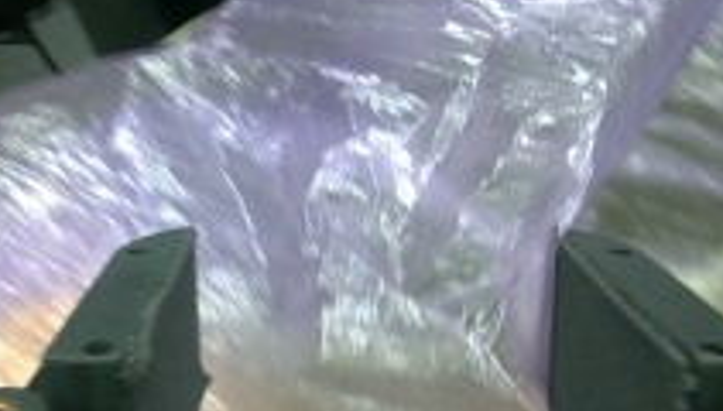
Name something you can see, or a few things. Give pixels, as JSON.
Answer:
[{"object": "crinkled bag", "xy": [392, 155]}]

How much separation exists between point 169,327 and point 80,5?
1583mm

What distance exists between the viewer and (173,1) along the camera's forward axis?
156.8 cm

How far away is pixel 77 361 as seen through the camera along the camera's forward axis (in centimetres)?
7.4

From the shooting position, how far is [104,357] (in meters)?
0.075

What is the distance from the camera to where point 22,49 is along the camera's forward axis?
2.446m

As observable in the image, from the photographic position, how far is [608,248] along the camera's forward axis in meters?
0.112

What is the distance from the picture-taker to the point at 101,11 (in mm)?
1537

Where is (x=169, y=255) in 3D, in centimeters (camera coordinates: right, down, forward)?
(-2.7, 0.7, 10.3)

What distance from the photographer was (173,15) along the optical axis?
5.227 feet

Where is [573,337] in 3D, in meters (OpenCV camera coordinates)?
(0.030, 0.019, 0.106)

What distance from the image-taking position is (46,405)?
0.072m
